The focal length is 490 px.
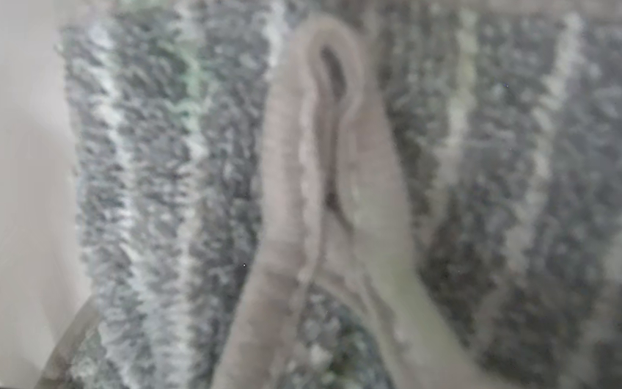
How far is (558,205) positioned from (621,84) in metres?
0.014

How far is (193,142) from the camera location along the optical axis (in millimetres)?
66

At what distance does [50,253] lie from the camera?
0.155 m

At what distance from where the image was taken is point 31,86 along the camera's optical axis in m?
0.167

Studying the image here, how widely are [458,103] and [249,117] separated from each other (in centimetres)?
2.6

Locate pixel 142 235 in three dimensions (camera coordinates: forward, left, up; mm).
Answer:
(69, 25, -6)

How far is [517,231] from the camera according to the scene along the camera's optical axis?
0.221ft

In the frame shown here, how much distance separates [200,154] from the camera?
6.6 centimetres

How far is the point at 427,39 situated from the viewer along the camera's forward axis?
2.59 inches

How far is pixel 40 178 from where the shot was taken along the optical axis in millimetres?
160

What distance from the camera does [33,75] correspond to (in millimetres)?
167

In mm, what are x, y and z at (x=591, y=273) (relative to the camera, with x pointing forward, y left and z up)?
(68, -33, -9)

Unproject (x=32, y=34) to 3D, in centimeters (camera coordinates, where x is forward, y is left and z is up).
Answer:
(16.8, 10.3, 5.5)

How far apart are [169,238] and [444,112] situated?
0.128 ft

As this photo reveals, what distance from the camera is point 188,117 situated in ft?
0.214
